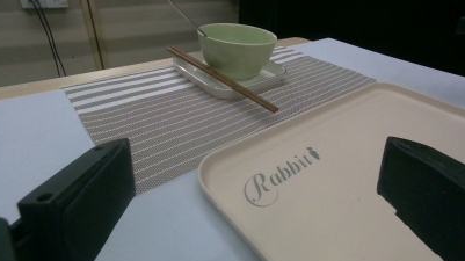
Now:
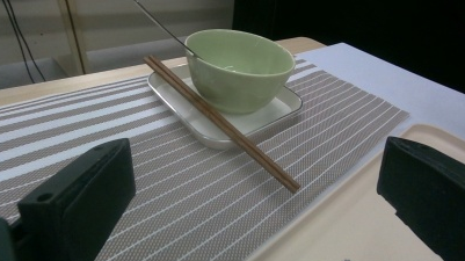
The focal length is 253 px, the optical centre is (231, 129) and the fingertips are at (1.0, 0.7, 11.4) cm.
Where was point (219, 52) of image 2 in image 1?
[224, 36]
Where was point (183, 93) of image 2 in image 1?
[198, 65]
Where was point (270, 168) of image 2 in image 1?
[258, 100]
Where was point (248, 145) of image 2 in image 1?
[243, 89]
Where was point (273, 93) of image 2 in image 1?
[262, 61]
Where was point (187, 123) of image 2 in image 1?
[201, 84]
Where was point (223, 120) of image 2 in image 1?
[226, 78]
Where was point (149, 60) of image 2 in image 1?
[171, 49]
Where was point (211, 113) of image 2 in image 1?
[218, 75]
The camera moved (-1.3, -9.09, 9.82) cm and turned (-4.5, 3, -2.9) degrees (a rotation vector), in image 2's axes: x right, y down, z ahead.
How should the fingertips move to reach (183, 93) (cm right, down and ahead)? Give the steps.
Same point in image 1: (198, 65)
Lens distortion: small
Corrected for the turn = (198, 65) rotated by (4.5, -3, 2.9) degrees = (187, 41)
Shift in y = 41 - 93 = -52 px
Pixels from centre = 41 - 129 = -88 px
Depth = (focal length * move down - pixels from centre * move ahead) / shift = (253 * (-9.09) - (-88) * 9.82) / (-52) = (-2299.77 - (-864.16)) / (-52) = -1435.61 / (-52) = 27.6 cm
Right of the camera = (x - centre x) * depth / focal length = (183 - 231) * 27.6 / 253 = -5.2 cm
Down from the camera = (y - centre y) * depth / focal length = (93 - 129) * 27.6 / 253 = -3.9 cm
From the fingertips = (right, down, depth) - fingertips = (-5.2, -3.9, 27.6) - (1.0, 0.7, 11.4) = (-6.2, -4.6, 16.2) cm
Between the fingers? no
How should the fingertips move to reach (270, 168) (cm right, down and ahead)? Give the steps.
Same point in image 1: (258, 100)
Lens distortion: small
Corrected for the turn = (258, 100) rotated by (4.5, -3, 2.9) degrees = (247, 81)
Shift in y = 81 - 168 = -87 px
Pixels from centre = 81 - 129 = -48 px
Depth = (focal length * move down - pixels from centre * move ahead) / shift = (253 * (-9.09) - (-48) * 9.82) / (-87) = (-2299.77 - (-471.36)) / (-87) = -1828.41 / (-87) = 21.0 cm
Right of the camera = (x - centre x) * depth / focal length = (270 - 231) * 21.0 / 253 = 3.2 cm
Down from the camera = (y - centre y) * depth / focal length = (168 - 129) * 21.0 / 253 = 3.2 cm
From the fingertips = (right, down, depth) - fingertips = (3.2, 3.2, 21.0) - (1.0, 0.7, 11.4) = (2.2, 2.5, 9.6) cm
Between the fingers? no
